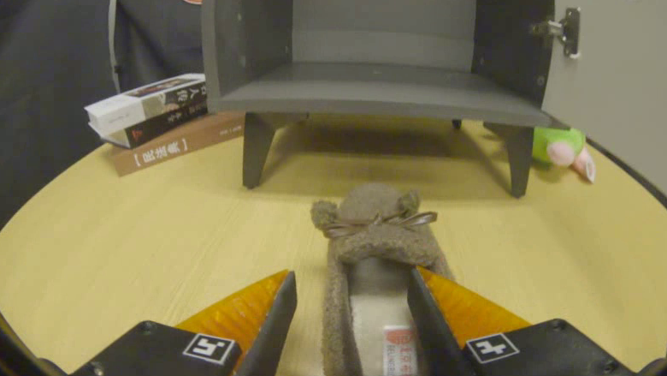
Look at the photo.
Depth to the grey shoe cabinet at pixel <385, 93>, please. (Unit: cm) -> 26.4
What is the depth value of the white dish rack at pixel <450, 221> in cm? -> White dish rack not found.
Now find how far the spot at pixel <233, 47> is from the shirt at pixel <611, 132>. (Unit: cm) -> No shirt in this image.
Locate the table and estimate the distance from the camera (cm). -> <136, 240>, 24.5 centimeters
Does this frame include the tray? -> No.
